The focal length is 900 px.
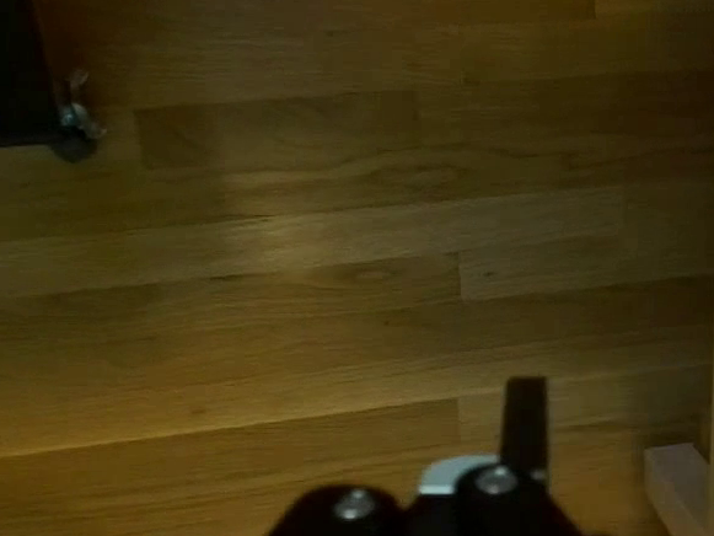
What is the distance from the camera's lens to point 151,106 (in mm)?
904

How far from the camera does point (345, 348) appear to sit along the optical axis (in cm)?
98.8

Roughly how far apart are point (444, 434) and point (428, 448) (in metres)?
0.025

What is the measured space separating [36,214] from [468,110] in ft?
1.395

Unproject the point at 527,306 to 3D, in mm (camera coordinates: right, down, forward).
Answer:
(187, 42, 978)

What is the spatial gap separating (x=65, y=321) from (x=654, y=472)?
65.5 cm

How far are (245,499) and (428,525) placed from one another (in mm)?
961

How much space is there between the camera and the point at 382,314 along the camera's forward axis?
977mm

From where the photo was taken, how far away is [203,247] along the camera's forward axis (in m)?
0.948

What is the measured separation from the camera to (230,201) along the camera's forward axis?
36.77 inches

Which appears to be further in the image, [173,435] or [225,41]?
[173,435]

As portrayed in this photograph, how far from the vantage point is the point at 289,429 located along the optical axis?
1018mm

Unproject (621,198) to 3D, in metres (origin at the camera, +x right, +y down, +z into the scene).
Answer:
(0.281, -0.076, 0.941)

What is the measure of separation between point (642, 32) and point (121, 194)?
21.04 inches

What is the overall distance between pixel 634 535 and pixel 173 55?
76.3 cm

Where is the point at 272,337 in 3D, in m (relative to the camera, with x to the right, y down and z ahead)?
(-0.087, 0.074, 0.981)

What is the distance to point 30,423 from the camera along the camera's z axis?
1005 mm

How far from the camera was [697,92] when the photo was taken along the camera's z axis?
2.978ft

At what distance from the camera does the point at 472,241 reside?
953 millimetres
